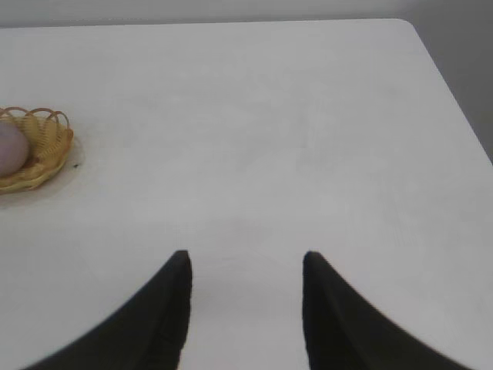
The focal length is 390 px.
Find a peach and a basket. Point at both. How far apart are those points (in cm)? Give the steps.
Peach: at (11, 149), depth ≈ 42.4 cm
Basket: at (48, 150), depth ≈ 45.1 cm
Difference in the image plane ≈ 2.6 cm
Depth difference = 45.1 - 42.4 = 2.7 cm
Total distance = √(difference in the image plane² + depth difference²) = √(2.6² + 2.7²) = 3.7 cm
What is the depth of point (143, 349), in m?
0.071
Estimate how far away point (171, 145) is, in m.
0.476
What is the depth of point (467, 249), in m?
0.382
